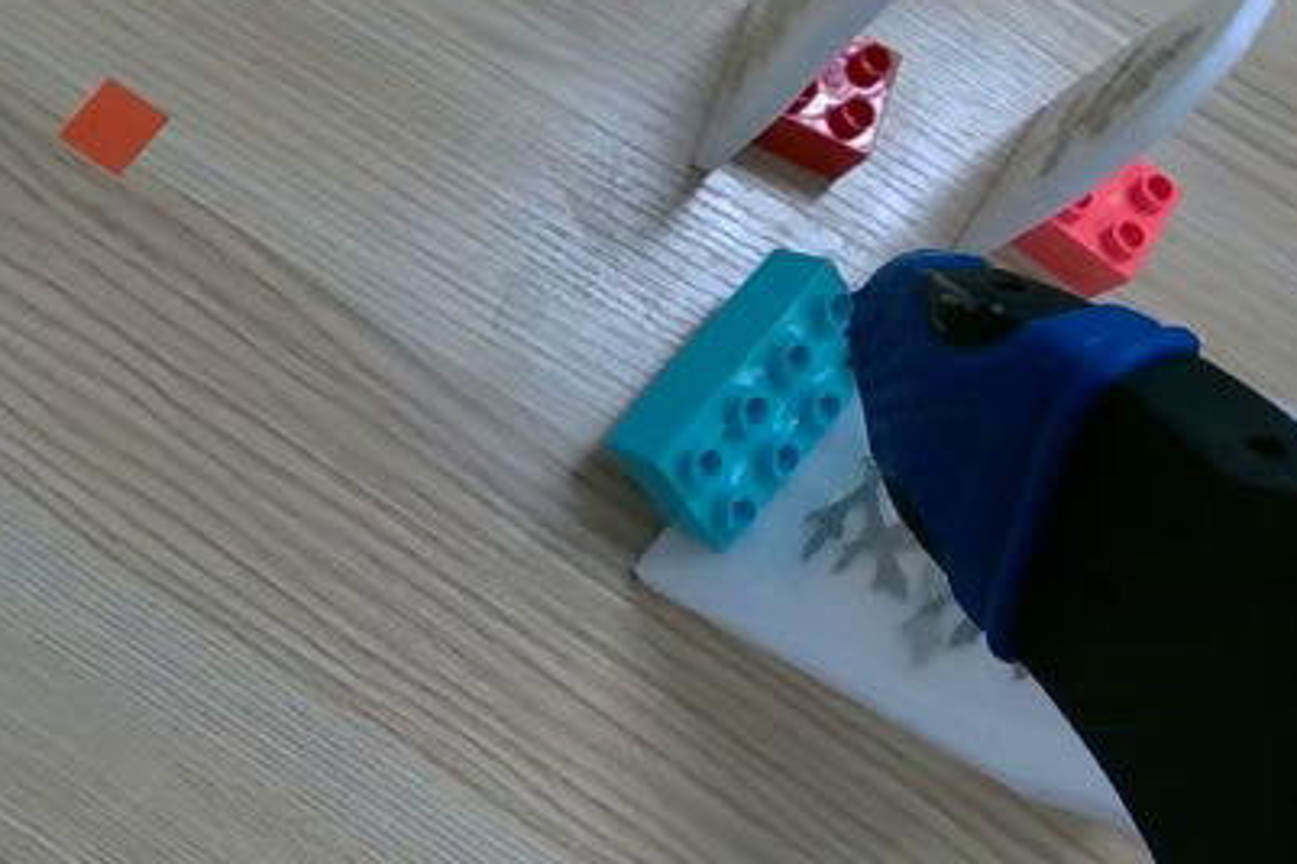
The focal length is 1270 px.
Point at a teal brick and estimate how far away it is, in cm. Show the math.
Location: (735, 409)
Opposite edges: (655, 507), (846, 283)
Size in pixels = sqrt((846 - 655)^2 + (507 - 283)^2) = 294 px
Real size ≈ 6.8 cm
Distance = focal length * real size / size in pixels = 1270 * 6.8 / 294 = 29.4 cm
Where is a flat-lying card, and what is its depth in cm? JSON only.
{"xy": [819, 613], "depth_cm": 26.3}
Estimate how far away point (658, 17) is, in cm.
34.7
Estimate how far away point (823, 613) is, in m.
0.26
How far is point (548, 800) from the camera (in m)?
0.29
